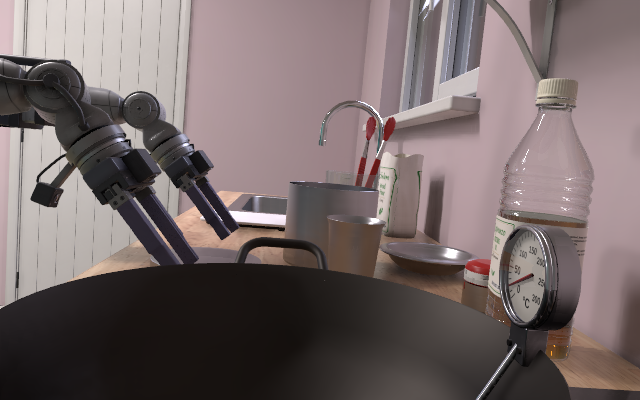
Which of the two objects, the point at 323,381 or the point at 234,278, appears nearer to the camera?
the point at 323,381

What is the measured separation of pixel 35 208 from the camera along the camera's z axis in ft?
8.887

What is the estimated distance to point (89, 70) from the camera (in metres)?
2.654

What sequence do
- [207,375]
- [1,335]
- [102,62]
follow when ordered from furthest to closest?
[102,62], [207,375], [1,335]

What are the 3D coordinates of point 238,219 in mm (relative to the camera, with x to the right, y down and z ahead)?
(-183, 44, 1120)

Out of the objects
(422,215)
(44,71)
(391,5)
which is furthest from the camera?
(391,5)

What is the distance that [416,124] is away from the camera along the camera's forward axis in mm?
1452

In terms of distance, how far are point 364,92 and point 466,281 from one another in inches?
82.61

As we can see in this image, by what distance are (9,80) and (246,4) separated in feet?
7.657

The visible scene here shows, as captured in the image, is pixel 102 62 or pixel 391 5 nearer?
pixel 391 5

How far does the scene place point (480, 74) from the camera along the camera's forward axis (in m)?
0.994

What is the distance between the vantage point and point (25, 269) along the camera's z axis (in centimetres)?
273.8

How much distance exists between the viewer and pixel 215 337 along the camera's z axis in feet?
1.158

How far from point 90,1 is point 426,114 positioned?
2.232 meters

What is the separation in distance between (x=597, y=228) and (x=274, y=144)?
7.436 feet

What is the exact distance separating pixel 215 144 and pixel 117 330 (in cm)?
248.8

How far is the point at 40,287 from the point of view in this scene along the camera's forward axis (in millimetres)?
2753

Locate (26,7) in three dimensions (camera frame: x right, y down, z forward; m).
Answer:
(-1.531, -1.004, 2.602)

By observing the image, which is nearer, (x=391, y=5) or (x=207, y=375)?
(x=207, y=375)

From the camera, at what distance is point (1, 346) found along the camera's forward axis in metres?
0.231

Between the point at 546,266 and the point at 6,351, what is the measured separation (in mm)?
255

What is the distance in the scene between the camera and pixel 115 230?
9.009ft

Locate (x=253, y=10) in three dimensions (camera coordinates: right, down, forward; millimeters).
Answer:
(-356, -1015, 2671)
